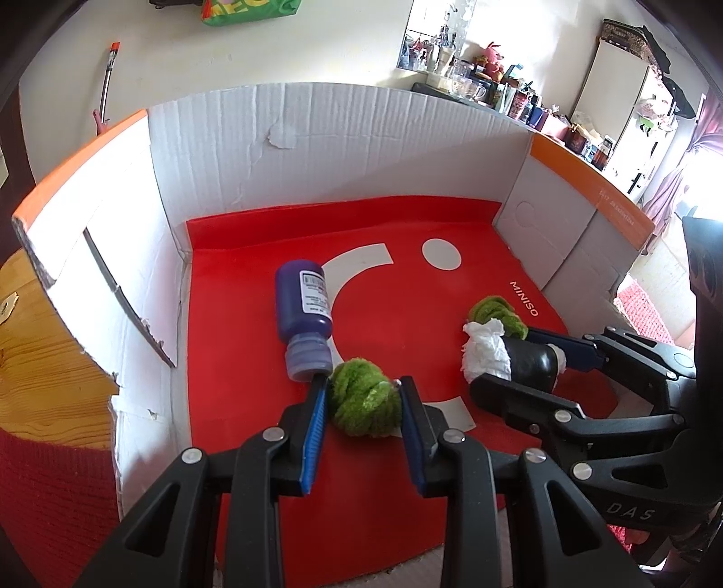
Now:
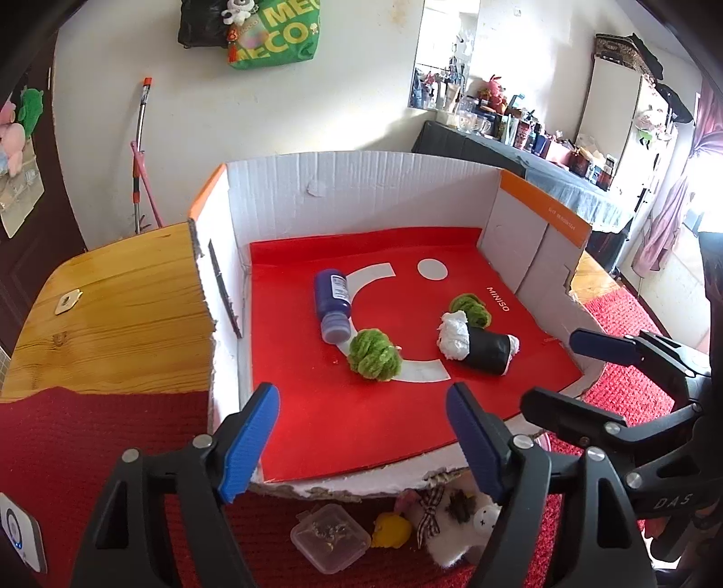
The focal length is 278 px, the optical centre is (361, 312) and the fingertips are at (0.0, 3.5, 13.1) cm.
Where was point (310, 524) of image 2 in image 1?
out of view
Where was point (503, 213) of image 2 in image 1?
[531, 187]
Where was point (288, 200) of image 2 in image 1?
[239, 154]
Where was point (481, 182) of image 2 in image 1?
[508, 144]
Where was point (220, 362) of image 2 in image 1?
[128, 437]
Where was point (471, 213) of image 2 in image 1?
[492, 183]
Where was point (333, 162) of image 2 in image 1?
[308, 98]
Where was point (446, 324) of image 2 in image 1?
[477, 343]
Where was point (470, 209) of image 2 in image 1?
[490, 177]
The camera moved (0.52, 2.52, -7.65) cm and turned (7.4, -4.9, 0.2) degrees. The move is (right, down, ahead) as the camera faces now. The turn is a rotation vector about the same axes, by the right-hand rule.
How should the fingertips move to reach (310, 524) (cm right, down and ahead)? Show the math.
Same point in image 1: out of view, so can't triangulate
Depth by eye ~ 11.1 cm
Right of the camera ~ -2.6 cm
Down from the camera ~ 11.0 cm
Offset = (right, down, depth) - fingertips = (-2.6, 11.0, 11.1) - (0.0, 3.5, 13.1) = (-2.6, 7.5, -2.0) cm
Between the fingers? no
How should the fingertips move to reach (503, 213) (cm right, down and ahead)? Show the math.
Same point in image 1: (531, 187)
Lens distortion: too large to triangulate
Depth by eye ~ 25.8 cm
Right of the camera ~ 15.3 cm
Down from the camera ~ -10.7 cm
Offset = (right, down, depth) - fingertips = (15.3, -10.7, 25.8) - (0.0, 3.5, 13.1) = (15.3, -14.2, 12.7) cm
Between the fingers? no
